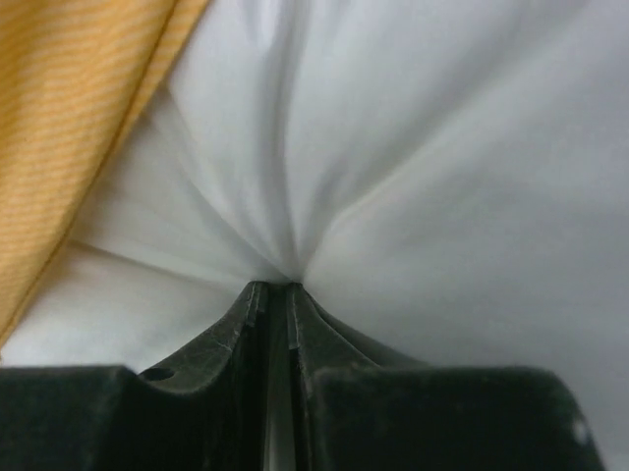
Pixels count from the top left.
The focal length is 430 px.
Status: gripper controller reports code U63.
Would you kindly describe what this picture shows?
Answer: A dark two-fingered gripper is at the bottom, with its tips against creased white fabric, and a yellow-orange striped fabric is at the upper left.
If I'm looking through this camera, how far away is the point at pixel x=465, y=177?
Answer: 0.113 m
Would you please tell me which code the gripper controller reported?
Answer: The gripper controller reported code U63.
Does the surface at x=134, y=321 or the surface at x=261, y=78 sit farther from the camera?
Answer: the surface at x=134, y=321
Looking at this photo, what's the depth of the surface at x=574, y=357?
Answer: 0.118 m
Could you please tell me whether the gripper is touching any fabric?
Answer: Yes, it is.
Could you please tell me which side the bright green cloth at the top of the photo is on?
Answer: The coloured cloth at the top is actually yellow-orange rather than green, and it is on the left.
